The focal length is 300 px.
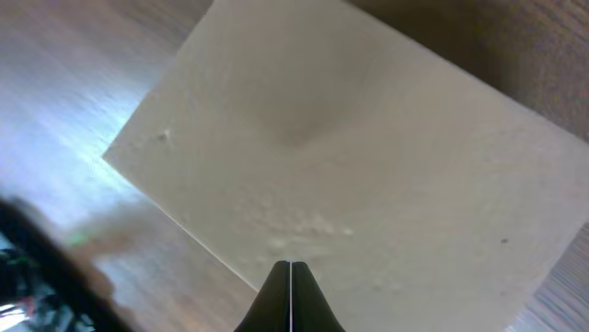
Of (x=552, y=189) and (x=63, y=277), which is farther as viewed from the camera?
(x=63, y=277)

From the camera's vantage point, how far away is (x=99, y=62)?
320 millimetres

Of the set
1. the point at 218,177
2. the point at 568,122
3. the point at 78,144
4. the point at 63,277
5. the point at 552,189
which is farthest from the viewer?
the point at 63,277

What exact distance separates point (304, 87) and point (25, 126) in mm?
398

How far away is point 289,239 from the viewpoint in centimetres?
16.0

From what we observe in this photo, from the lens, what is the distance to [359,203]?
0.150 metres

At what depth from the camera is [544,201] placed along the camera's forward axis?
0.425 ft

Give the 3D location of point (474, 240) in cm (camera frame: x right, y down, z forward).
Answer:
(8.5, 3.5, 13.8)

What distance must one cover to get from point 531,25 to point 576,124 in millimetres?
75

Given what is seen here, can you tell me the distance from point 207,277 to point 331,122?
9.38 inches

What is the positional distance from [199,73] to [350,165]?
98 millimetres

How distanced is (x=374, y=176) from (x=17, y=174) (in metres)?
0.458

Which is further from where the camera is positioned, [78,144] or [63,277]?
[63,277]

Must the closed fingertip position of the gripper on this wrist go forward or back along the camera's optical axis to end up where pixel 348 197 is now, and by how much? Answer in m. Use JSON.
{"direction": "forward", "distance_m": 0.057}

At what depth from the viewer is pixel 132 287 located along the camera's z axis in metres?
0.346

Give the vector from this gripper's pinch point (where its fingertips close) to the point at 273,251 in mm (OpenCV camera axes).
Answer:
(-10, 12, 67)

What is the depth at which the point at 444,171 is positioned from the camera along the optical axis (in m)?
0.139

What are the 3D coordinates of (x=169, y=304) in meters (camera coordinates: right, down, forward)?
(-0.137, 0.156, 0.332)

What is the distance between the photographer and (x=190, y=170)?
0.170 meters

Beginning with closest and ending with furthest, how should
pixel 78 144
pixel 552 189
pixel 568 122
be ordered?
pixel 552 189, pixel 568 122, pixel 78 144

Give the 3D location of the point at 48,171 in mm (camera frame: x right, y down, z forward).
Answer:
(-300, 9, 364)

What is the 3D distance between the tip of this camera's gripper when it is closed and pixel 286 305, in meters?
0.025

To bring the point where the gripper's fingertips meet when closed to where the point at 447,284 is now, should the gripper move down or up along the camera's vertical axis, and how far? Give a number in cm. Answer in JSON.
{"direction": "down", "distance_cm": 2.2}

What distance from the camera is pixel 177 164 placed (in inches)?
6.75

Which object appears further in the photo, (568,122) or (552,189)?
(568,122)

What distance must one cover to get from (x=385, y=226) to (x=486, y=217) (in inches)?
1.78

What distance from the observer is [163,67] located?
0.296 m
